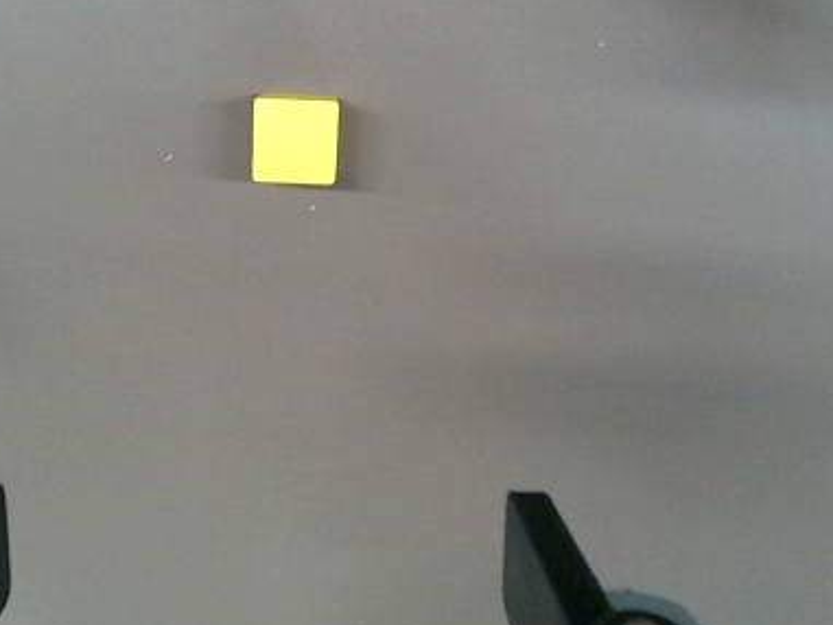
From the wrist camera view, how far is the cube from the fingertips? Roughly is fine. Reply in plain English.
The fingertips are 35 centimeters from the cube.
